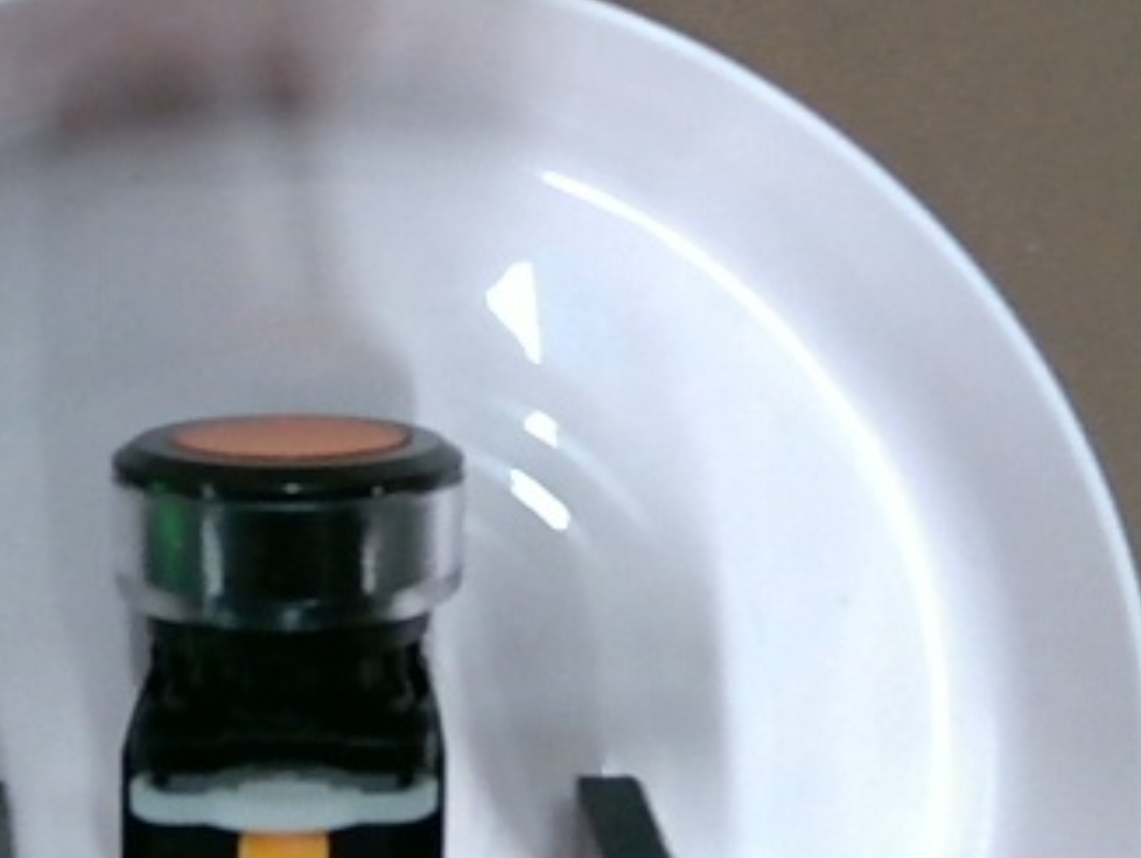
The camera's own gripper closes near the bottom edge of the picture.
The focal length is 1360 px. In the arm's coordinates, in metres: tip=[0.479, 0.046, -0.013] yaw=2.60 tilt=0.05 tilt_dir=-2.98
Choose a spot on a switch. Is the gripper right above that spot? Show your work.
Switch: pixel (285, 800)
Going straight down, the gripper lands at: (290, 835)
Offset right in the picture ≈ 0.000 m
Offset up in the picture ≈ 0.022 m
Picture right, in the arm's axes = (cos(yaw), sin(yaw)) = (cos(2.60), sin(2.60)) = (-0.857, 0.516)
Picture up, in the arm's axes = (-sin(yaw), cos(yaw)) = (-0.516, -0.857)
Move = offset right × picture right + offset up × picture up = 0.000 × (-0.857, 0.516) + 0.022 × (-0.516, -0.857) = (-0.011, -0.019) m
New position = tip + move = (0.479, 0.046) + (-0.011, -0.019) = (0.468, 0.027) m
Distance to move = √((-0.011)² + (-0.019)²) = 0.022 m
Lined up (within 0.02 m)? 0.022 ≥ 0.02, so no
